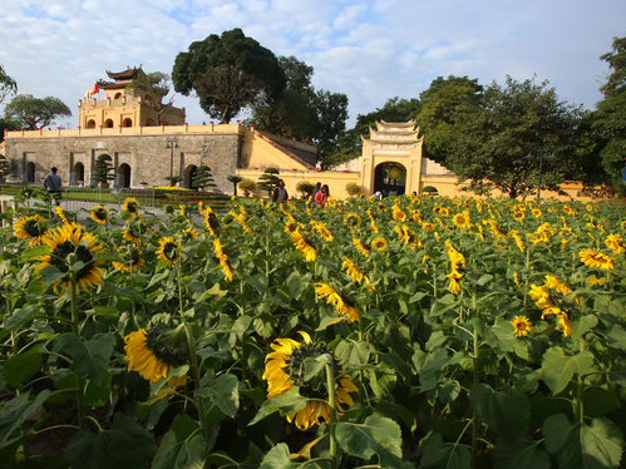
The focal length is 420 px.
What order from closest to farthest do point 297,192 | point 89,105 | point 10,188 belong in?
point 10,188
point 297,192
point 89,105

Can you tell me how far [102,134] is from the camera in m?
32.3

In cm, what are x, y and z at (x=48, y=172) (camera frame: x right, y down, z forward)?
(-2234, -525, 3419)

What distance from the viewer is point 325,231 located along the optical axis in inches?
119

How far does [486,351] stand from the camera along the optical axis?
1598 millimetres

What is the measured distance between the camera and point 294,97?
120ft

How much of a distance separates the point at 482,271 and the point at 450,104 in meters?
30.6

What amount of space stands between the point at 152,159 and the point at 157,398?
107 ft

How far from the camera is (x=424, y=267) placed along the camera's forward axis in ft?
7.58

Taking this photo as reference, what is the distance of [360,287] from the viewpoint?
192 centimetres

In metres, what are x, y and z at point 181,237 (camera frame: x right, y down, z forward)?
(-0.93, 0.02, 2.90)

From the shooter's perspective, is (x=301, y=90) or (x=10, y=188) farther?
(x=301, y=90)

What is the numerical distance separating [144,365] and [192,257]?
4.80 ft

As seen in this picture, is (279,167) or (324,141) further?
(324,141)

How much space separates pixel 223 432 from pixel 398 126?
28089 millimetres

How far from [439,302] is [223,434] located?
1.03m

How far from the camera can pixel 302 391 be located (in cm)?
88

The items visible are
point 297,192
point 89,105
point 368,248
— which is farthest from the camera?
point 89,105

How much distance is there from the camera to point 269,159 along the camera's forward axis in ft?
92.9

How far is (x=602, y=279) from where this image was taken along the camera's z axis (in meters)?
2.14

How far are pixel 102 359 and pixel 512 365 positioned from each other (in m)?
1.40

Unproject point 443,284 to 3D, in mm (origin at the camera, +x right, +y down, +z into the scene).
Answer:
(707, 270, 2350)
